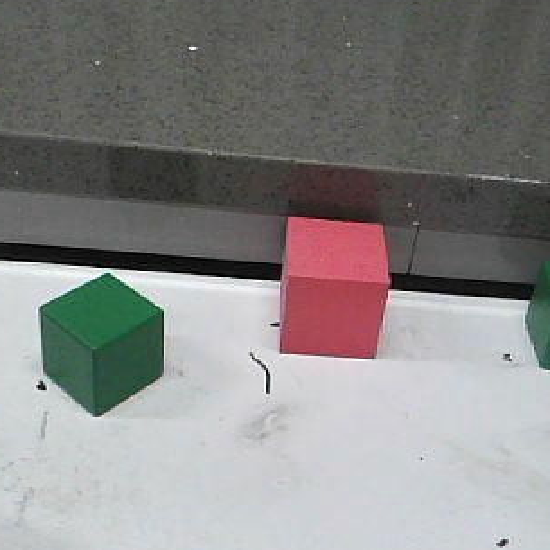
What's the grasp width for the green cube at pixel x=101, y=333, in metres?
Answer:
About 0.073 m
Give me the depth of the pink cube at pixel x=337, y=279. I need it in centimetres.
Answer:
About 49.7 cm
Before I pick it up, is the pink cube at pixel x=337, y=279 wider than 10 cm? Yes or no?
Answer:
No
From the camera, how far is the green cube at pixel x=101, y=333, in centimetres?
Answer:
About 45.8 cm
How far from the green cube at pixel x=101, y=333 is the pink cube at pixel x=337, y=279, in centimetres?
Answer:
About 13.3 cm
